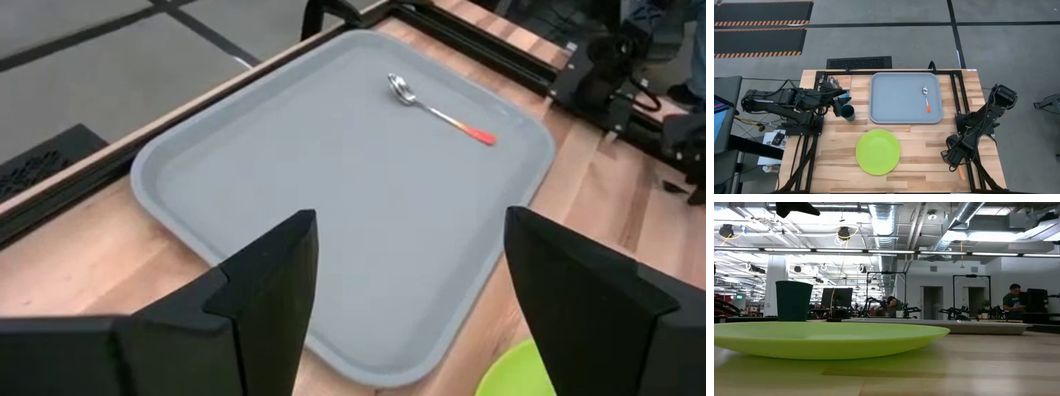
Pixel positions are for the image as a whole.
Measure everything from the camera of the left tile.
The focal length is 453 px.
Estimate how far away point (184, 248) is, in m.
0.429
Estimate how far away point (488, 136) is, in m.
0.637
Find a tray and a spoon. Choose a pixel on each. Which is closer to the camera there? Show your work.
Tray: at (268, 160), depth ≈ 52.5 cm
Spoon: at (439, 113), depth ≈ 65.0 cm
Compare the depths: 52.5 < 65.0
Answer: tray
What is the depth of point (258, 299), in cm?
6.6
